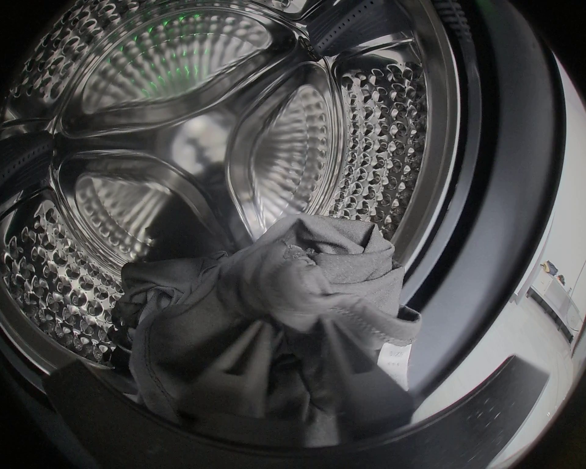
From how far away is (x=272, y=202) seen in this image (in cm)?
28.5

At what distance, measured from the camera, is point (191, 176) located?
0.178 meters

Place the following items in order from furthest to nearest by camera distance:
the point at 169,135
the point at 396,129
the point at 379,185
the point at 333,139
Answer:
1. the point at 333,139
2. the point at 379,185
3. the point at 396,129
4. the point at 169,135

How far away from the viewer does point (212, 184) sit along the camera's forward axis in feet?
0.640

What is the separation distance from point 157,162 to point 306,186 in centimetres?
26.7

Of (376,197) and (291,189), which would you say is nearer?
(376,197)

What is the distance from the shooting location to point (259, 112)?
189 mm

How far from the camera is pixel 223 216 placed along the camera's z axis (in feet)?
0.752

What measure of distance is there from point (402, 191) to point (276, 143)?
211 mm

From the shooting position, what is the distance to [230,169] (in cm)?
19.7

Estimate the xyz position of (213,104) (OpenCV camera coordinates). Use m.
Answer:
(-0.097, -0.159, 0.148)

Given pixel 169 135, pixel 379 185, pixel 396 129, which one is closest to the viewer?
pixel 169 135

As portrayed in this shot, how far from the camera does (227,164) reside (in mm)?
192

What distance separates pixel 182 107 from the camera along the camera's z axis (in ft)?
0.439

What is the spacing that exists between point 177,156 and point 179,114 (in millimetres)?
52

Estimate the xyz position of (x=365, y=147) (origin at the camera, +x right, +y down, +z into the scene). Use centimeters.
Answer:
(12.6, -15.0, 23.7)

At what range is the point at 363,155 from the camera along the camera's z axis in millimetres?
247

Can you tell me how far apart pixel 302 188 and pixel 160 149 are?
257 millimetres

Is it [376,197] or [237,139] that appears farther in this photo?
[376,197]

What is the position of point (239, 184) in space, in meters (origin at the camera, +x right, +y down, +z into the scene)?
(-0.077, -0.072, 0.218)

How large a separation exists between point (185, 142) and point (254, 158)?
99 millimetres

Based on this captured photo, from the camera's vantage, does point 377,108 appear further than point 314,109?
No

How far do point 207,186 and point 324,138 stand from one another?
0.792 ft
